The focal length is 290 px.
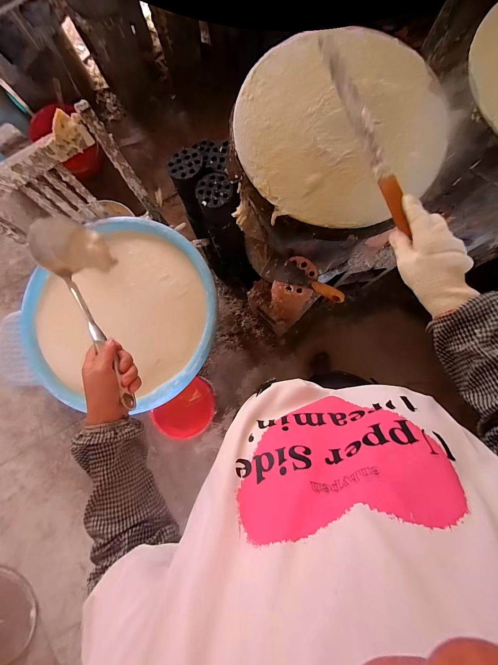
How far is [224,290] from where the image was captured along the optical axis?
143.3 centimetres

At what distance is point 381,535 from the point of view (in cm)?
20.0

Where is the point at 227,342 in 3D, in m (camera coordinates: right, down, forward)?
(-0.105, 0.049, 1.397)

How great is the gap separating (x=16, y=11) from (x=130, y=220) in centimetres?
118.7

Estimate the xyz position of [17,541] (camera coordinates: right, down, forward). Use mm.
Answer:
(-1147, 1032, 1420)

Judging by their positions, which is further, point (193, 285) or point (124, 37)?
point (124, 37)

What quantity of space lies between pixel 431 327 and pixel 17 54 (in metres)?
1.89

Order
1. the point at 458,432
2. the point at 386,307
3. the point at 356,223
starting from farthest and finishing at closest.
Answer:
the point at 386,307 > the point at 356,223 > the point at 458,432

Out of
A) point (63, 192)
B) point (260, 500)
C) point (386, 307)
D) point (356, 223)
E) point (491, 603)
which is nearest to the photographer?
point (491, 603)

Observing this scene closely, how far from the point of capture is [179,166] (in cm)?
76.0

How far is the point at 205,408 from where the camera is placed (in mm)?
1227

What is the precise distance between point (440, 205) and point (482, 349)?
578 mm

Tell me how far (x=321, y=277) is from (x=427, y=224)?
0.53 meters

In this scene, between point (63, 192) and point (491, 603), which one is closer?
point (491, 603)

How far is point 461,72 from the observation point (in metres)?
0.56

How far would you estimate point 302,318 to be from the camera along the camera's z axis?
4.585 ft

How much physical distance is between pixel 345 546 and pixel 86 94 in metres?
2.20

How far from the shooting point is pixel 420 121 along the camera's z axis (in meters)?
0.53

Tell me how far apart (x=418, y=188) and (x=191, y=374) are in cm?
62.8

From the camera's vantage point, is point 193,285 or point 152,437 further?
point 152,437

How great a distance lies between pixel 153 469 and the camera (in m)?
1.33

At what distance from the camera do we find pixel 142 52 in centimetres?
158.5

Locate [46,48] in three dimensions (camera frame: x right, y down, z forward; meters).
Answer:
(-0.899, -1.256, 1.271)
